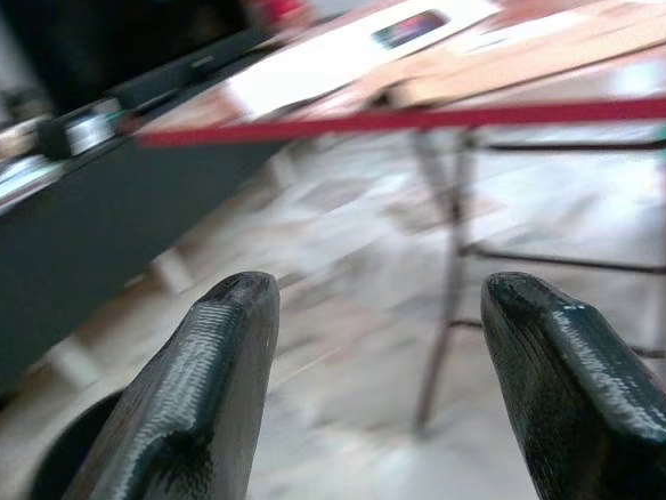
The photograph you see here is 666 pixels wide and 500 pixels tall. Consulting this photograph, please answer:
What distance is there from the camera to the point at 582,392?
0.06 m

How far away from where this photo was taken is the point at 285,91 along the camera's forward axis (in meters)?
0.46

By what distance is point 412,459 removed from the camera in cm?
84.8

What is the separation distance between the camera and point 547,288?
8.2cm

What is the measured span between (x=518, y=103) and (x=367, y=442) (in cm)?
74.9

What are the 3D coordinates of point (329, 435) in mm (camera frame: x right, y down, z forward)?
(-8, 373, 934)

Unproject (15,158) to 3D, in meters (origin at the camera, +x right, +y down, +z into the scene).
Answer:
(-0.823, -0.238, 1.230)

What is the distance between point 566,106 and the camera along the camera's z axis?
0.30 meters

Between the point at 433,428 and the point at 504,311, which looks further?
the point at 433,428

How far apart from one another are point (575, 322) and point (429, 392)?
92.3cm

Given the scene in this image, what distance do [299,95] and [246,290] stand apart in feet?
1.35

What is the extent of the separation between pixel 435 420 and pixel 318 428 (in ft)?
0.78

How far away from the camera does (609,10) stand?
16.30 inches

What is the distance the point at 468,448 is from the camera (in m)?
0.84

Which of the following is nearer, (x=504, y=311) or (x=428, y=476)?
(x=504, y=311)

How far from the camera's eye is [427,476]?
81.9cm

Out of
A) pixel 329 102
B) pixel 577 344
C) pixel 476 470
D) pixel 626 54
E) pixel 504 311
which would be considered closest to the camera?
pixel 577 344

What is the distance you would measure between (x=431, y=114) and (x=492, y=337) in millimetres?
288

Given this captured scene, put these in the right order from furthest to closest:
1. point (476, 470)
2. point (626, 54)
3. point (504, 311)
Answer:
point (476, 470), point (626, 54), point (504, 311)

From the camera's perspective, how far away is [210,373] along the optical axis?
0.202 ft

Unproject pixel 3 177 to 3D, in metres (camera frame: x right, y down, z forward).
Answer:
(-0.663, -0.146, 0.957)

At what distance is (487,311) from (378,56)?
458mm

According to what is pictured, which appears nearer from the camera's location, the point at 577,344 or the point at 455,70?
the point at 577,344
